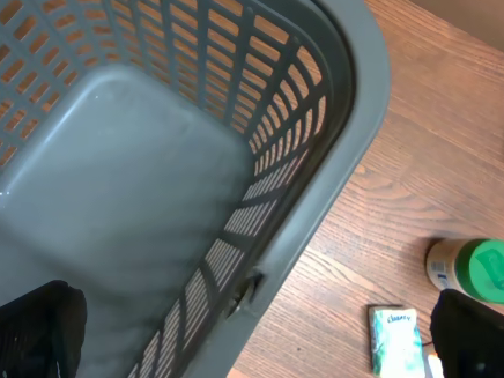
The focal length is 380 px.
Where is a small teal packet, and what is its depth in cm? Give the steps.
Location: (393, 321)
Edges: (372, 344), (419, 340)
Size in pixels = sqrt((419 - 372)^2 + (344 - 340)^2) = 47 px
True size: about 5.2 cm
Distance from the camera = focal length * true size / size in pixels = 380 * 5.2 / 47 = 42.0 cm
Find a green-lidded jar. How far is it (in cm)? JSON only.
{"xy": [473, 266], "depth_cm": 38.2}
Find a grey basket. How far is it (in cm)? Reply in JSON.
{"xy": [135, 102], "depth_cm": 43.6}
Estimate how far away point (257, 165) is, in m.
0.412
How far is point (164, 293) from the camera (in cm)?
40.1
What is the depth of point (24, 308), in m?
0.075
